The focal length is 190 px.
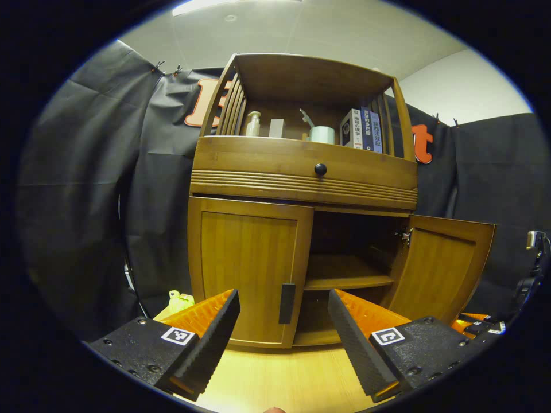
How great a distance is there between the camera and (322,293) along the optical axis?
69.6 centimetres

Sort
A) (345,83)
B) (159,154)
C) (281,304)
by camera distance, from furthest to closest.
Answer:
(159,154) > (345,83) > (281,304)

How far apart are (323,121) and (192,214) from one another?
65.6 cm

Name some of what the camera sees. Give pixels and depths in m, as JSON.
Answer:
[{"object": "shoe cabinet", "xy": [303, 195], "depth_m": 0.350}, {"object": "white roll", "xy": [322, 133], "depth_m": 0.473}, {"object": "black knob", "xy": [321, 169], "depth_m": 0.337}, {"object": "pale block", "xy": [276, 128], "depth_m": 0.605}, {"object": "dark vertical handle", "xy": [287, 303], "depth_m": 0.340}, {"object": "pump bottle", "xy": [252, 123], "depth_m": 0.568}]

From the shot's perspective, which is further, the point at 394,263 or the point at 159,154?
the point at 159,154

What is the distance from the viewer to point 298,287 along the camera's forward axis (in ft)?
1.189

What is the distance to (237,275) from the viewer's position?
0.366m

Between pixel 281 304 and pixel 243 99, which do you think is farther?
pixel 243 99

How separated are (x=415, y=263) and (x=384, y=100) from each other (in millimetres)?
607

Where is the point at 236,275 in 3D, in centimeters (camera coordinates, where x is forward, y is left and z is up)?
(36.6, 8.7, -16.9)

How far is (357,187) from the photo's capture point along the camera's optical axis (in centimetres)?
34.7

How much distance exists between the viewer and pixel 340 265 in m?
0.504

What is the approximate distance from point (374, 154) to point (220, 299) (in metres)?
0.402

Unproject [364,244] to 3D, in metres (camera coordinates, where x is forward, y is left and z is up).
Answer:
(0.595, -0.319, -0.154)

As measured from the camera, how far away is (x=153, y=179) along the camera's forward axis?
0.603 metres

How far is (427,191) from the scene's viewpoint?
0.700 m

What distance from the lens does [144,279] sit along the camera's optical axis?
0.583m

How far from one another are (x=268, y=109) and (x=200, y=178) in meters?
0.540
